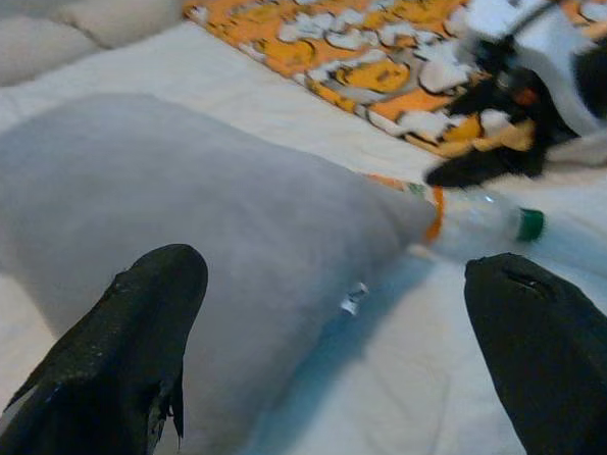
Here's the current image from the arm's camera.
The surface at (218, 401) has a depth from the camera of 20.9 centimeters.
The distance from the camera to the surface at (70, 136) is 33.7 centimeters.
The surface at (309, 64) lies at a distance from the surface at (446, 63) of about 23.5 centimeters.
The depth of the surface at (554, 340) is 6.9 centimeters.
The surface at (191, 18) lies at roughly 104.8 centimeters from the camera.
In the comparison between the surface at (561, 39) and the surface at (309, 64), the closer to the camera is the surface at (561, 39).
